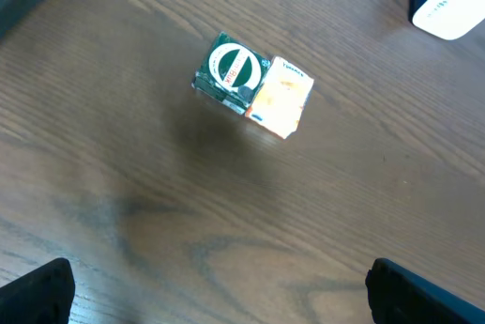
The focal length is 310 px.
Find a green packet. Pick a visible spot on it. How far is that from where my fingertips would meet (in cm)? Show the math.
Where the fingertips would meet: at (214, 277), depth ≈ 9.5 cm
Green packet: at (233, 69), depth ≈ 30.7 cm
Forward = object depth - fingertip depth = 30.7 - 9.5 = 21.2 cm
Right of the fingertips ≈ 1.6 cm
Down from the fingertips ≈ -13.4 cm
Total distance = √(forward² + right² + down²) = √(21.2² + 1.6² + (-13.4)²) = 25.1 cm
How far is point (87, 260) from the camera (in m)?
0.250
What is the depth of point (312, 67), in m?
0.373
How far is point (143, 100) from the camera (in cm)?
29.8
